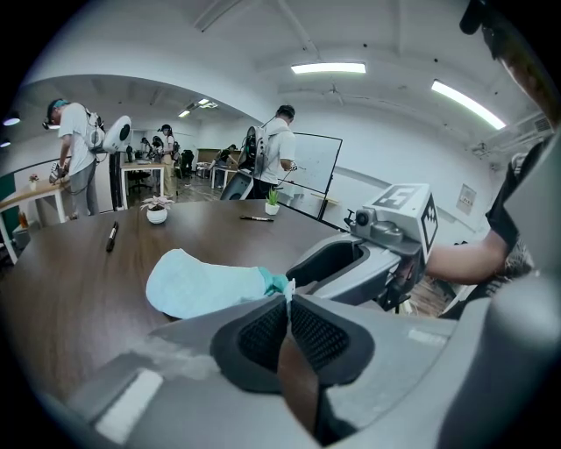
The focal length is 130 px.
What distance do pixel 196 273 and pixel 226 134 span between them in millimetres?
5224

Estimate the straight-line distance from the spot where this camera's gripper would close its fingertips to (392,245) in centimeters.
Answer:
10.9

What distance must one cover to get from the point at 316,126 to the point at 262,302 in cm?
362.9

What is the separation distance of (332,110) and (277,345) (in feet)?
12.439

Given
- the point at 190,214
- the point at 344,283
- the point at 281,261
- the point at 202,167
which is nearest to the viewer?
the point at 344,283

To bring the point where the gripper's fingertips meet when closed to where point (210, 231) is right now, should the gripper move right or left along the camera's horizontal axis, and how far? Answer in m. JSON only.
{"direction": "left", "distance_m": 0.225}

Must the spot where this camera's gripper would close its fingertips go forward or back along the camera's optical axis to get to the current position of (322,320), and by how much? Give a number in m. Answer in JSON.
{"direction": "back", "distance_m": 0.044}

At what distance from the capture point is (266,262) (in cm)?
30.6

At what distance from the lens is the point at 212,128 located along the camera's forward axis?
12.923ft

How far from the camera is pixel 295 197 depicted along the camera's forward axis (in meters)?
3.426

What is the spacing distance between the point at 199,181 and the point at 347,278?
5.412 metres

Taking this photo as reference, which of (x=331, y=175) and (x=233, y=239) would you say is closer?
(x=233, y=239)

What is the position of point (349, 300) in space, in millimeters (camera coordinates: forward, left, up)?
(96, -54, -60)

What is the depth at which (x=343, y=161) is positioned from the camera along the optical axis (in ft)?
8.554

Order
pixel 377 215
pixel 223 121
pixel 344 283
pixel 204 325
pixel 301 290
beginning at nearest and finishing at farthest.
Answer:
1. pixel 204 325
2. pixel 344 283
3. pixel 377 215
4. pixel 301 290
5. pixel 223 121

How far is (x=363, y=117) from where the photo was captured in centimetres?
211.3

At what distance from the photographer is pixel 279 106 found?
273.3 centimetres

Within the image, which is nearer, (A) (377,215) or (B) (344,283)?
(B) (344,283)

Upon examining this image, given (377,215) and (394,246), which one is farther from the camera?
(377,215)

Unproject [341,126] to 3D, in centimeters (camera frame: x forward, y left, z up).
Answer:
(239.7, -126.2, 227.2)

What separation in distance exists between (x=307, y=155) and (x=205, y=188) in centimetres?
319.5

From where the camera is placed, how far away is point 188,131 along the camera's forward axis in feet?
12.249

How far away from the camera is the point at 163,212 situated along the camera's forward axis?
0.997 ft

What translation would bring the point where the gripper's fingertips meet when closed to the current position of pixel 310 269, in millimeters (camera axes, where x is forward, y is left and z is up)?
(47, -24, 2)

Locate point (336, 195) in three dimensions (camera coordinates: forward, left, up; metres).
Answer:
(2.879, -1.177, 0.760)

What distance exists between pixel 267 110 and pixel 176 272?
12.532 feet

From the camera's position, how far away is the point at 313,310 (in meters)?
0.079
